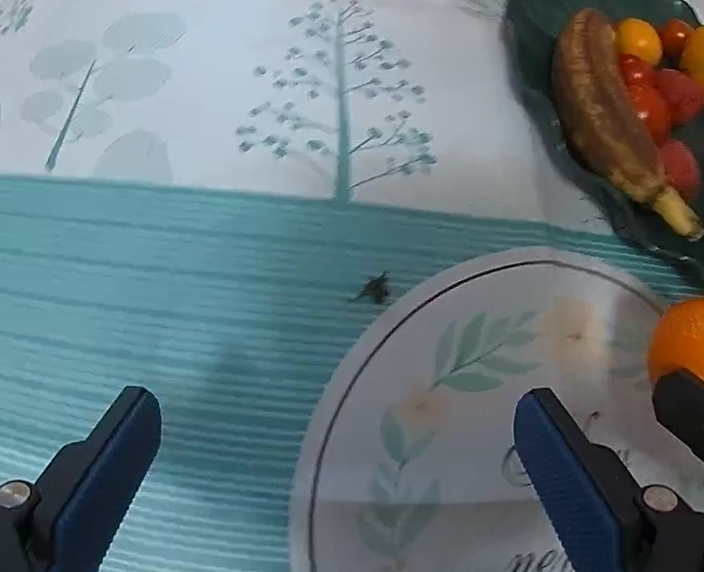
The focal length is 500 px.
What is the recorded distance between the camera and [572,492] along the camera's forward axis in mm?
83

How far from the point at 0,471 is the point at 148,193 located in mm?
123

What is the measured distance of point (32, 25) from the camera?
207 mm

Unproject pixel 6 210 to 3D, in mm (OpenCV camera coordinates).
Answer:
(-146, -30, 170)

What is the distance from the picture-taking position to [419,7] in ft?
0.789

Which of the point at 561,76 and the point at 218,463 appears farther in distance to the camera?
the point at 561,76

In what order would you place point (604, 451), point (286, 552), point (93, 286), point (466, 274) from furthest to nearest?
point (466, 274), point (93, 286), point (286, 552), point (604, 451)

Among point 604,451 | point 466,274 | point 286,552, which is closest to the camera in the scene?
point 604,451

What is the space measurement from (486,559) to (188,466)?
107 millimetres

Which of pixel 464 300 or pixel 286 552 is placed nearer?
pixel 286 552

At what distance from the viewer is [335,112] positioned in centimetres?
20.6

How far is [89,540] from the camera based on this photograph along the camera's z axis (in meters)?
0.071

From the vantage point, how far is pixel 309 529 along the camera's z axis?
0.485ft

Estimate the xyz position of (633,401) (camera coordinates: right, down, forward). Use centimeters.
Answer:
(11.7, 4.9, 17.8)

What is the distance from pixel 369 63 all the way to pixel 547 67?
0.085 m

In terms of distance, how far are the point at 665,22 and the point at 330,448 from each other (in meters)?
0.332

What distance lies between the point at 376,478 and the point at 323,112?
0.489ft

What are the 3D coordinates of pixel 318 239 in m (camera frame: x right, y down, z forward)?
(-0.012, -0.017, 0.184)

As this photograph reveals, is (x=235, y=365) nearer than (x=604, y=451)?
No

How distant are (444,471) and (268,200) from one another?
119mm

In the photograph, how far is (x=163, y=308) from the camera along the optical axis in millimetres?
167

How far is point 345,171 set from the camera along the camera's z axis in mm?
196

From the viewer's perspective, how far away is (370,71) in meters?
0.217
